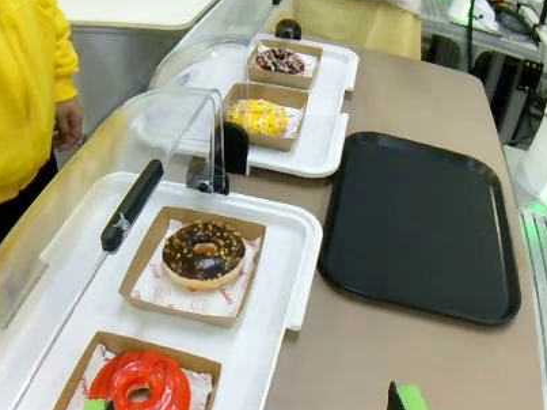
> Please tell me the depth of the black tray at (421,221) as seen from the camera. (in cm) Answer in JSON.
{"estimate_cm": 66.1}
> Compared with point (349,22), is the red donut at (140,397) farther from the camera? Answer in JSON.
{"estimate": false}
> depth from camera for point (148,403)
(in cm) Answer in JSON.
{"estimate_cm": 39.1}
> Compared with point (428,270), is point (387,137) farther from the camera? Answer in JSON.
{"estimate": true}
> I need to know: is point (57,46) nearer the camera than point (386,54) is? Answer in JSON.
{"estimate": true}
> Depth reading at point (517,29) in cm? Answer in JSON.
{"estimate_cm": 202.0}
